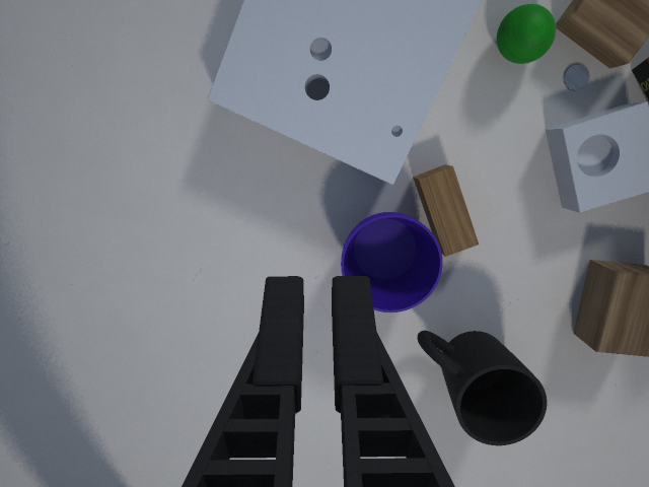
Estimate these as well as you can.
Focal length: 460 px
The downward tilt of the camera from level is 77 degrees.
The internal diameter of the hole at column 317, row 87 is 19 mm.
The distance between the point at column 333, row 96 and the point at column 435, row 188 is 112 mm.
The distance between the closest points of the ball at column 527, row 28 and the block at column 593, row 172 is 57 mm.
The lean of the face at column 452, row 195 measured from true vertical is 90 degrees.
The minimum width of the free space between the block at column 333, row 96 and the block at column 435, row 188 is 19 mm.
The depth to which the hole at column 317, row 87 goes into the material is 26 mm.
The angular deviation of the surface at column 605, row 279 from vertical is 0 degrees.
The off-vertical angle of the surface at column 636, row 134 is 90 degrees.
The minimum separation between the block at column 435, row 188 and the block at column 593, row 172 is 85 mm.
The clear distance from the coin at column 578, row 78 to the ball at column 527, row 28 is 32 mm.
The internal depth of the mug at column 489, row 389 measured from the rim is 72 mm.
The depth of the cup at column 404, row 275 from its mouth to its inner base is 54 mm.
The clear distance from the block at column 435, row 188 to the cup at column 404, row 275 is 7 mm.
